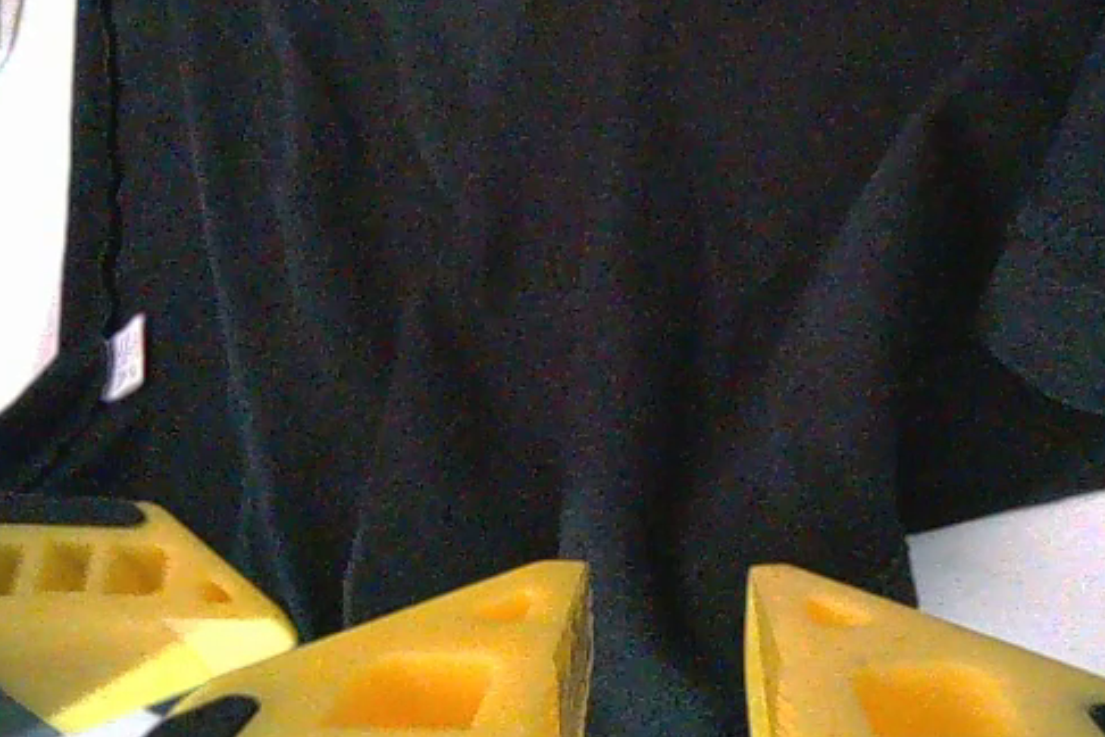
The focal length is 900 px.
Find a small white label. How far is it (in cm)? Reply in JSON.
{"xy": [128, 358], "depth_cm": 32.5}
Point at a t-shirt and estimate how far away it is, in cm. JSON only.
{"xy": [619, 83], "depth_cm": 20.0}
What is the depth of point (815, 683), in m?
0.067
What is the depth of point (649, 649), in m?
0.158
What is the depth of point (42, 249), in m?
0.396
